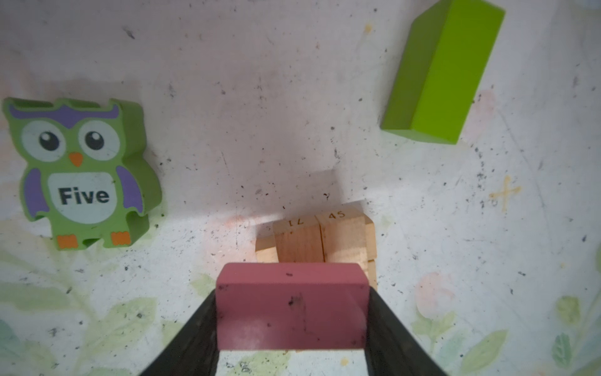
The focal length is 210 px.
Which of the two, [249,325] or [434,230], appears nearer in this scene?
[249,325]

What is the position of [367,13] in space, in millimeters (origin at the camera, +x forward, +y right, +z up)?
(118, 41, 88)

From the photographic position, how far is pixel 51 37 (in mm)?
103

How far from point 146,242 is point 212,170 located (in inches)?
2.34

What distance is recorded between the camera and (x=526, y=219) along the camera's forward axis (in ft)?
0.538

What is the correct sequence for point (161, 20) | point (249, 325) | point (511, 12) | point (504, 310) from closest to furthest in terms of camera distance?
point (249, 325)
point (161, 20)
point (511, 12)
point (504, 310)

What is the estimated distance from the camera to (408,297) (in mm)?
166

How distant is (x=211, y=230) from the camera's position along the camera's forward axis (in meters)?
0.134

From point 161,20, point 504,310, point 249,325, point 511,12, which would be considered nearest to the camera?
point 249,325

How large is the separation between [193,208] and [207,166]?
0.085 ft

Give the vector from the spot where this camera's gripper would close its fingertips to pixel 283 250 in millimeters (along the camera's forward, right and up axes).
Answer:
(17, -4, 17)

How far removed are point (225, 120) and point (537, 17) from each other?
20.1 cm

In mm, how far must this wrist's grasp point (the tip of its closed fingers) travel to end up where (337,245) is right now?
37

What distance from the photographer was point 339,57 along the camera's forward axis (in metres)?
0.122

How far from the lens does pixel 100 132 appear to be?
0.099 m

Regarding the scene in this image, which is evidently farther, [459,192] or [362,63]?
[459,192]

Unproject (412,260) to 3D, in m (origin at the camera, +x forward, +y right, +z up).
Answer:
(0.159, 0.090, -0.056)

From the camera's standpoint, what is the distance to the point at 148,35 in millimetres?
108

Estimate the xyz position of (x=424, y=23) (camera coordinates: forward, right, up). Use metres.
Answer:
(0.111, 0.069, 0.077)

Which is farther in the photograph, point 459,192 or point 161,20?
point 459,192

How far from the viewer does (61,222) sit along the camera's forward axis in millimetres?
105

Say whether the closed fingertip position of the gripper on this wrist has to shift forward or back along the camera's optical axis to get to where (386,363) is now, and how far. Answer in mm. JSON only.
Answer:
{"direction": "back", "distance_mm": 21}

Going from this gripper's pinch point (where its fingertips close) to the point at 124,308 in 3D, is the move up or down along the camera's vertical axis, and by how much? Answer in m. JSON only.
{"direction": "down", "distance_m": 0.027}

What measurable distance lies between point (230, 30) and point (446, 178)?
0.531 feet

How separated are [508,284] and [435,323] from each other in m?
0.068

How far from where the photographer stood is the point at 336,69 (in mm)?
123

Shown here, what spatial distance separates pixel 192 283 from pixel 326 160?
0.381ft
